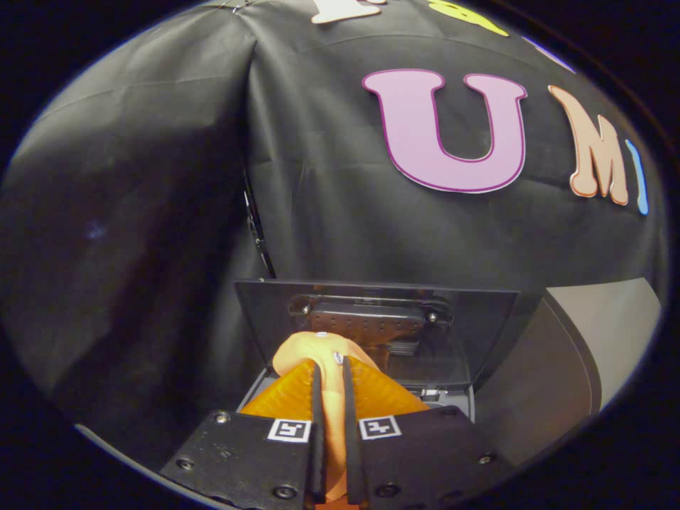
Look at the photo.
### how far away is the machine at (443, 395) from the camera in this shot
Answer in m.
0.287 m from the camera.

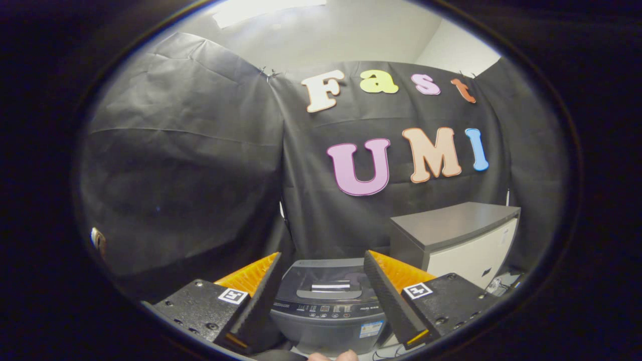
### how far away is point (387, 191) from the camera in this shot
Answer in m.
0.357 m from the camera.

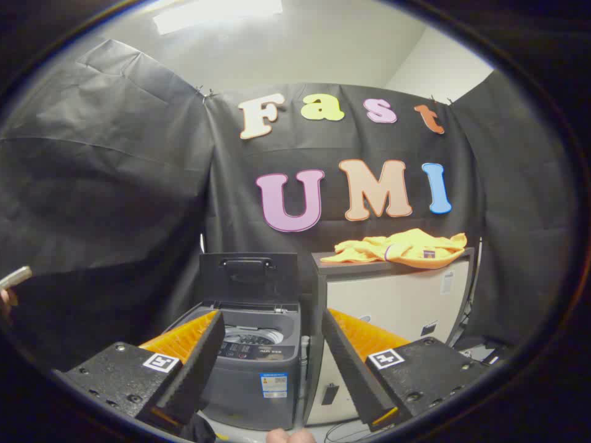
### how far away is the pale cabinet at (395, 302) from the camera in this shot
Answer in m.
0.335 m from the camera.

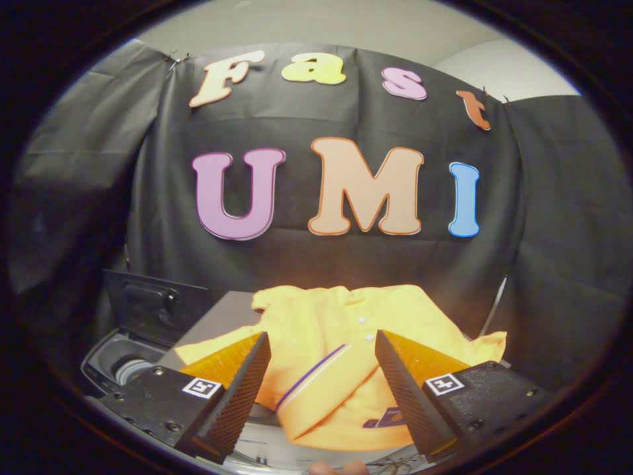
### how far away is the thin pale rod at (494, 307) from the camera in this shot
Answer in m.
0.673 m from the camera.

